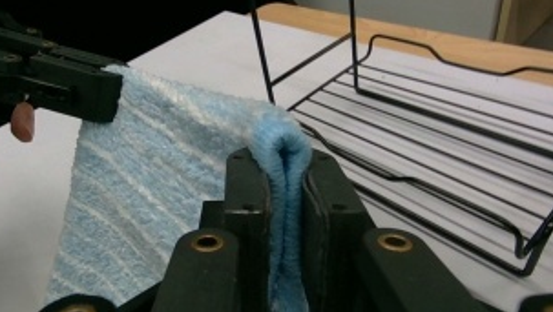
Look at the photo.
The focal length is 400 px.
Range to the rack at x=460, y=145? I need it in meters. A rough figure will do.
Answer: 0.32m.
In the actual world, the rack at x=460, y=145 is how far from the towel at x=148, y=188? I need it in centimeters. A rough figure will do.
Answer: 25cm.
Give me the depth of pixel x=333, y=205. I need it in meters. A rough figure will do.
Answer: 0.08m.
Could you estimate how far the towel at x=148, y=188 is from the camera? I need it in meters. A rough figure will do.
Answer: 0.16m.
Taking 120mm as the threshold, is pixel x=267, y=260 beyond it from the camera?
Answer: No.
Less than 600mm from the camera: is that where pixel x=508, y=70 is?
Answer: Yes.
